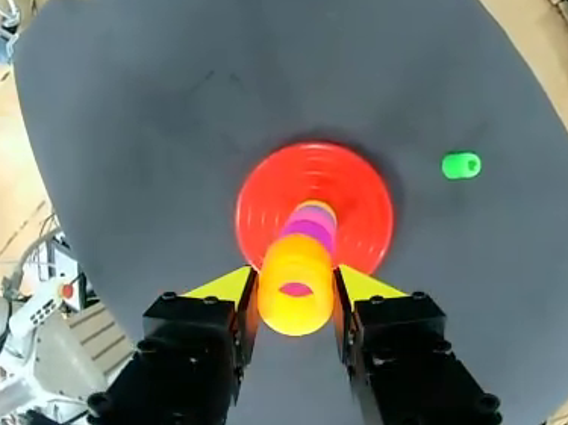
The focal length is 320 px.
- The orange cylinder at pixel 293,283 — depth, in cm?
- 11.0 cm
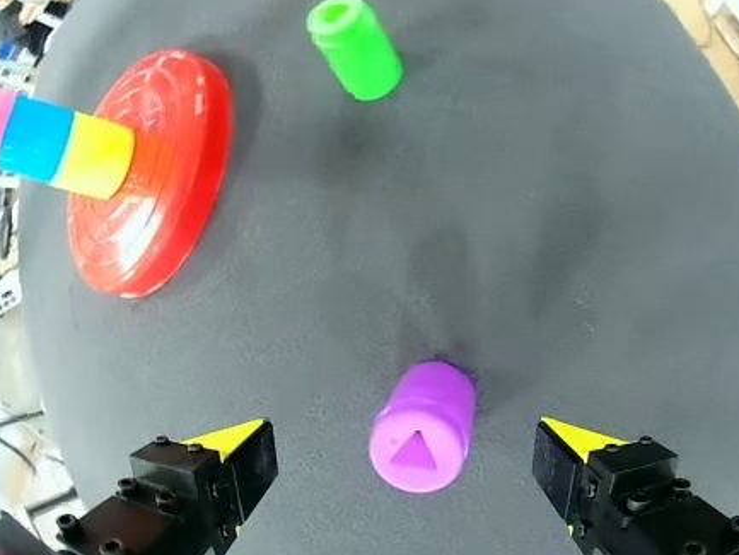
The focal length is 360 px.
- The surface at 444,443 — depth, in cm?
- 9.5 cm
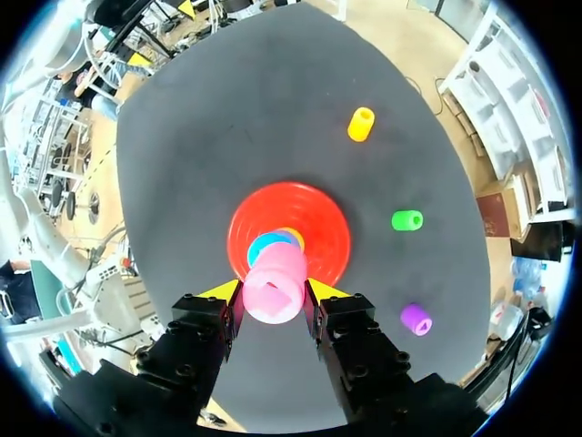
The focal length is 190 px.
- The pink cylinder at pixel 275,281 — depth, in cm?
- 10.0 cm
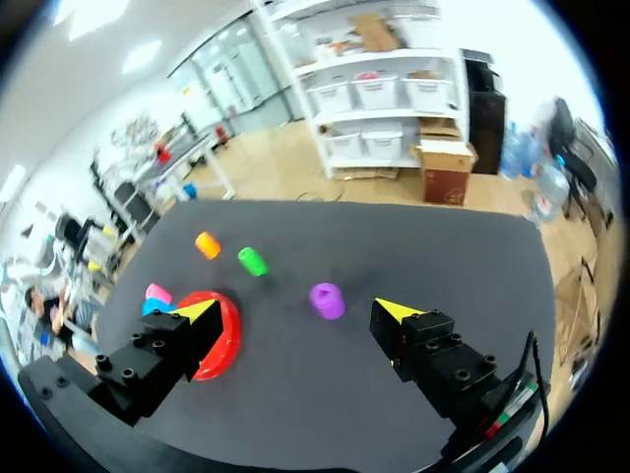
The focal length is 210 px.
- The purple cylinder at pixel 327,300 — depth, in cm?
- 23.9 cm
